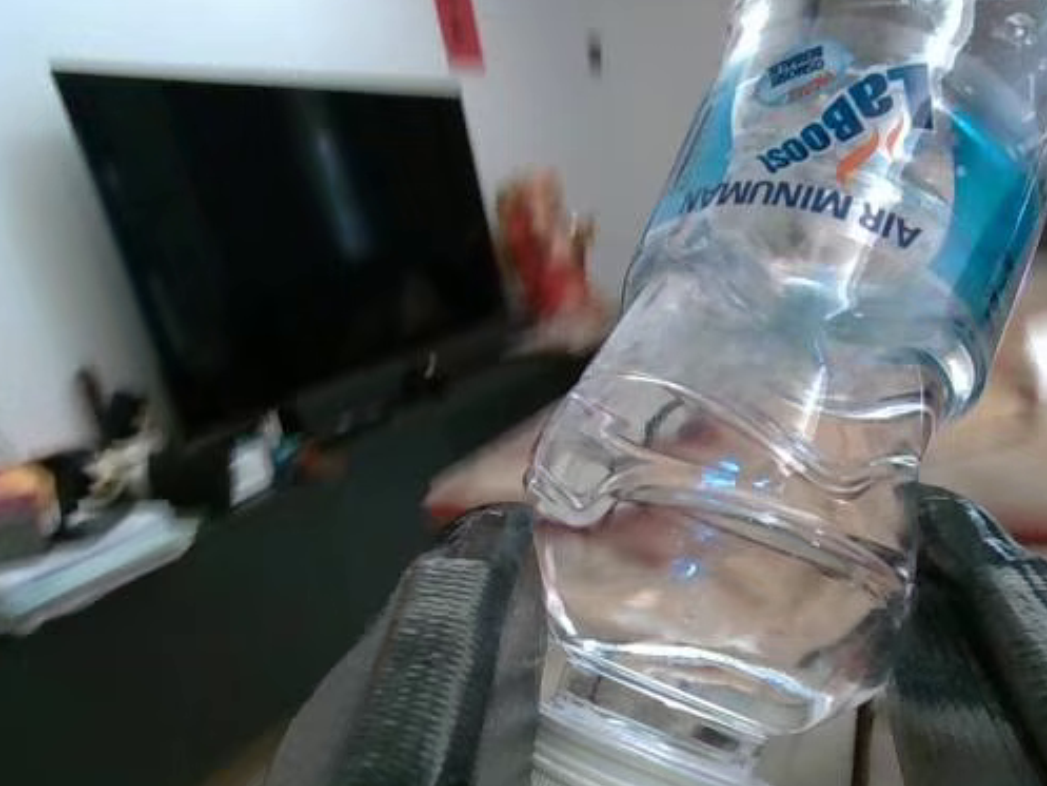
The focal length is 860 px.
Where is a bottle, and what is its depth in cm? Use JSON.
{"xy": [837, 245], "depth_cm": 9.9}
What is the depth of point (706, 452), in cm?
9.6
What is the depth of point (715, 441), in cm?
9.6
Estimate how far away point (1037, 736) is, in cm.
6.0
